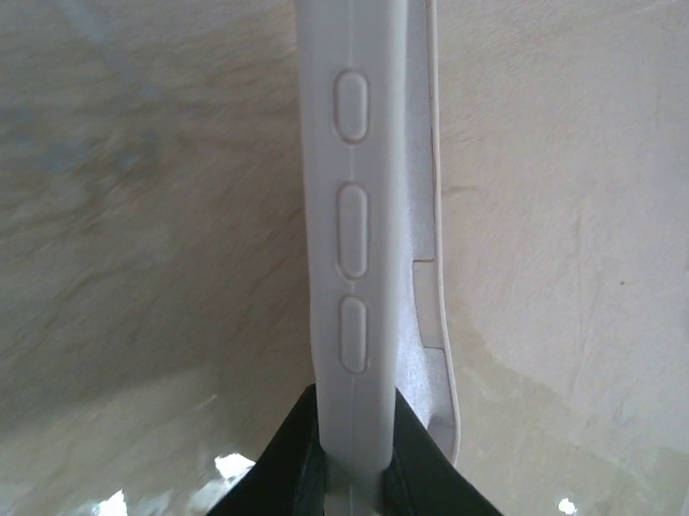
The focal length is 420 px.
Q1. Work out how far the surface at column 228, row 169 is from the camera's viewpoint. (in m)
A1. Approx. 0.099 m.

Q2. I need to know which of the surface at column 433, row 171 and the surface at column 650, row 198 is farther from the camera.
A2. The surface at column 650, row 198.

Q3. What's the z-distance of the surface at column 207, row 345 from the camera in m?
A3. Approx. 0.103 m.

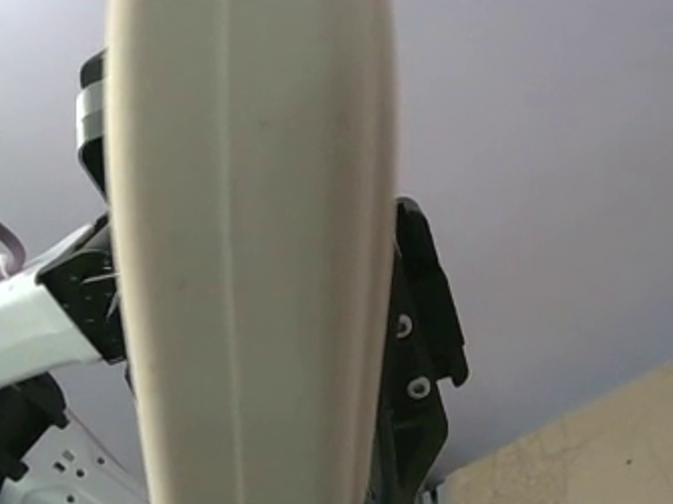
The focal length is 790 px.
Q4. Work out how far the surface at column 465, row 430 is from the camera's viewpoint. (in m)
A4. Approx. 0.850 m.

Q5. I need to know which of the surface at column 280, row 71 and the surface at column 65, row 87 is farther from the camera.
A5. The surface at column 65, row 87.

Q6. What's the z-distance of the surface at column 653, row 296 from the camera in m?
A6. Approx. 0.766 m.

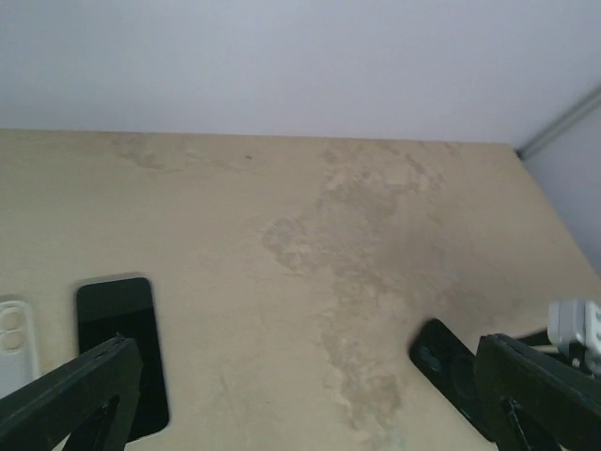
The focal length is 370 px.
Q7. Work out how far the surface at column 489, row 318 is from the camera's viewpoint. (in m)
A7. Approx. 0.540 m.

Q8. I need to know which of the surface at column 426, row 385 and the surface at column 444, row 104 is farther from the camera.
A8. The surface at column 444, row 104.

Q9. What's the z-distance of the surface at column 129, row 32 from the camera in m?
A9. Approx. 0.352 m.

